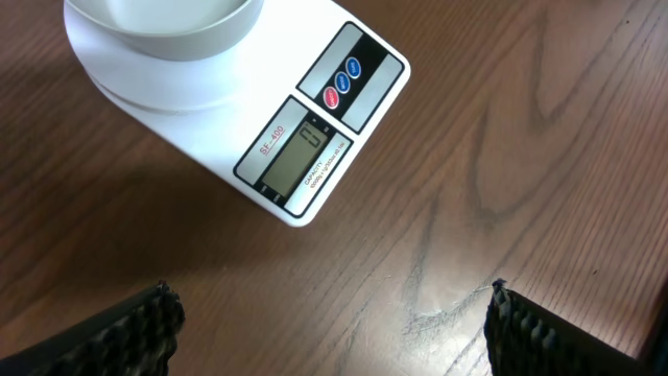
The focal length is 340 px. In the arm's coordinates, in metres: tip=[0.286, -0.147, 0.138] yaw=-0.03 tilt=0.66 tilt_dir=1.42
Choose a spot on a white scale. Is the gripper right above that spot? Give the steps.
White scale: pixel (269, 110)
Spot straight below the gripper: (314, 276)
Gap right in the image: about -0.033 m
Gap up in the image: about 0.111 m
Image right, in the arm's axes = (cos(yaw), sin(yaw)) = (cos(-0.03), sin(-0.03)) = (1.000, -0.030)
Image up, in the arm's axes = (-sin(yaw), cos(yaw)) = (0.030, 1.000)
Move = gap right * image right + gap up * image up = -0.033 * (1.000, -0.030) + 0.111 * (0.030, 1.000) = (-0.030, 0.112) m
New position = tip + move = (0.286, -0.147) + (-0.030, 0.112) = (0.256, -0.035) m
Distance to move = sqrt((-0.030)^2 + 0.112^2) = 0.116 m
Lined up (within 0.02 m)? 0.116 >= 0.02, so no
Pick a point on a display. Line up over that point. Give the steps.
Display: pixel (307, 142)
Spot straight below the gripper: (314, 276)
Gap right in the image: about -0.008 m
Gap up in the image: about 0.091 m
Image right, in the arm's axes = (cos(yaw), sin(yaw)) = (cos(-0.03), sin(-0.03)) = (1.000, -0.030)
Image up, in the arm's axes = (-sin(yaw), cos(yaw)) = (0.030, 1.000)
Move = gap right * image right + gap up * image up = -0.008 * (1.000, -0.030) + 0.091 * (0.030, 1.000) = (-0.005, 0.091) m
New position = tip + move = (0.286, -0.147) + (-0.005, 0.091) = (0.281, -0.056) m
Distance to move = sqrt((-0.005)^2 + 0.091^2) = 0.091 m
Lined up to begin with (within 0.02 m)? 0.091 >= 0.02, so no
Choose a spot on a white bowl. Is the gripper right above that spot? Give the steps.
White bowl: pixel (165, 37)
Spot straight below the gripper: (314, 276)
Gap right in the image: about -0.082 m
Gap up in the image: about 0.122 m
Image right, in the arm's axes = (cos(yaw), sin(yaw)) = (cos(-0.03), sin(-0.03)) = (1.000, -0.030)
Image up, in the arm's axes = (-sin(yaw), cos(yaw)) = (0.030, 1.000)
Move = gap right * image right + gap up * image up = -0.082 * (1.000, -0.030) + 0.122 * (0.030, 1.000) = (-0.078, 0.124) m
New position = tip + move = (0.286, -0.147) + (-0.078, 0.124) = (0.208, -0.023) m
Distance to move = sqrt((-0.078)^2 + 0.124^2) = 0.146 m
Lined up (within 0.02 m)? 0.146 >= 0.02, so no
